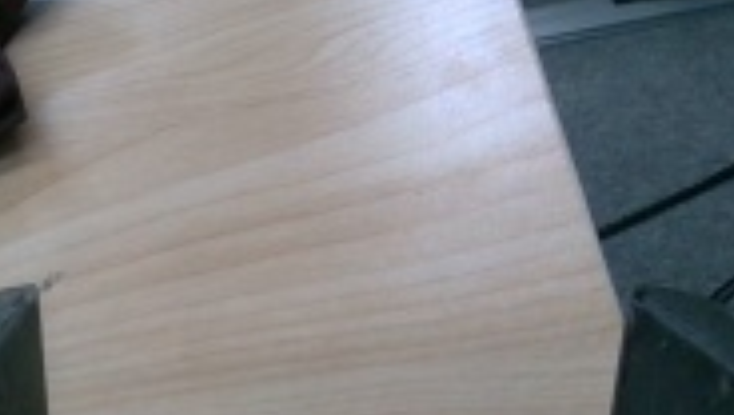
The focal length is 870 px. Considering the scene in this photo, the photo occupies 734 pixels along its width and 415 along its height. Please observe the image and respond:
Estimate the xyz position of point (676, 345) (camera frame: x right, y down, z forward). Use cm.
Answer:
(3.0, 1.4, 8.9)

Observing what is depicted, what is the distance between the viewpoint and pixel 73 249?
0.624 ft

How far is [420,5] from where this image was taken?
0.773 ft

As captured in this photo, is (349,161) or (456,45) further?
(456,45)

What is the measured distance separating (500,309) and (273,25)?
12.0cm

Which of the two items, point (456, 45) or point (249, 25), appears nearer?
point (456, 45)

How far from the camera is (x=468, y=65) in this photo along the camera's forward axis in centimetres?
21.2

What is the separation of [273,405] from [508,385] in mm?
40

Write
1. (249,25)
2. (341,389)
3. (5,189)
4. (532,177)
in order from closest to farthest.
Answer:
1. (341,389)
2. (532,177)
3. (5,189)
4. (249,25)

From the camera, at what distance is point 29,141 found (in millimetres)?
225

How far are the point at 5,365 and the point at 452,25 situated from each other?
16.4cm

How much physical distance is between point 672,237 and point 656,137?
7.13 inches

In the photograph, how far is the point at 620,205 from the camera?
3.681ft

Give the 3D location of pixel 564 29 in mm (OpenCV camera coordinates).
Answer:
(297, -268, 1415)

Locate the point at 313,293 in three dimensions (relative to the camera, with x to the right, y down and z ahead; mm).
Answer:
(-11, 17, 168)

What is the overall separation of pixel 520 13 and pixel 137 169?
0.100 metres

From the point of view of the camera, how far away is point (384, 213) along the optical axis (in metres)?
0.181

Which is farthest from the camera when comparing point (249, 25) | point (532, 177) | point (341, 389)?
point (249, 25)

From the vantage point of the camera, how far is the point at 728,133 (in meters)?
1.175

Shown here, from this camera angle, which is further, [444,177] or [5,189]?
[5,189]

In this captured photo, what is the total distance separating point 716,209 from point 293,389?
1025mm

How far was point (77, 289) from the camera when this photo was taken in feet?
0.591

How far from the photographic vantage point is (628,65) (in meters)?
1.317
